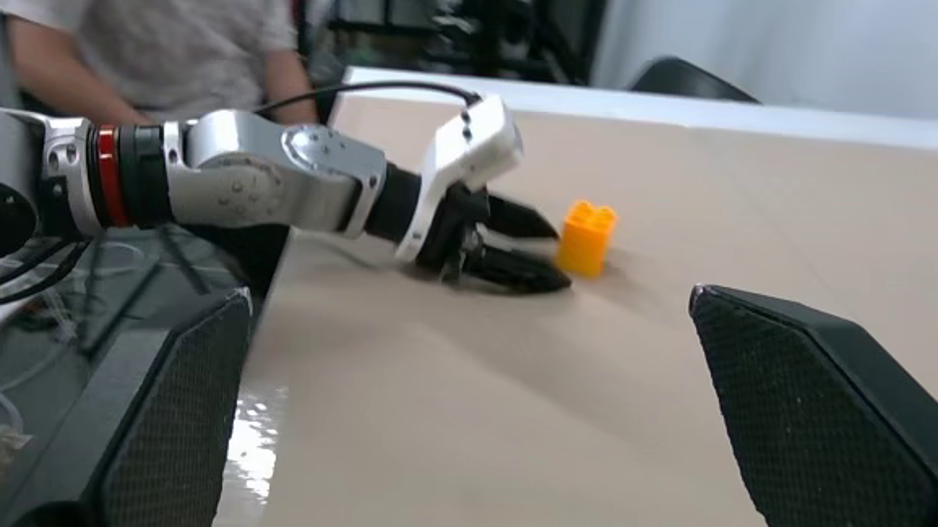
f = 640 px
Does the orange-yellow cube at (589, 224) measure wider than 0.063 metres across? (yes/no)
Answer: No
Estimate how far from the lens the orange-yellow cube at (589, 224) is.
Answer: 421 millimetres
